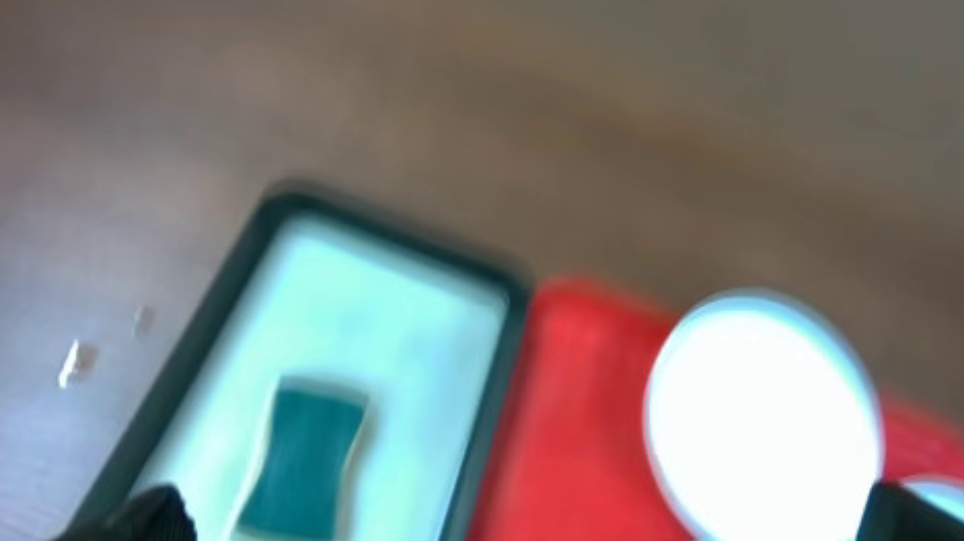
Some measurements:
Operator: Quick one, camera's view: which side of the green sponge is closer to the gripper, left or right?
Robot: right
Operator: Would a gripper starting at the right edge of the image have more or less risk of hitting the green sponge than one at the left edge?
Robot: less
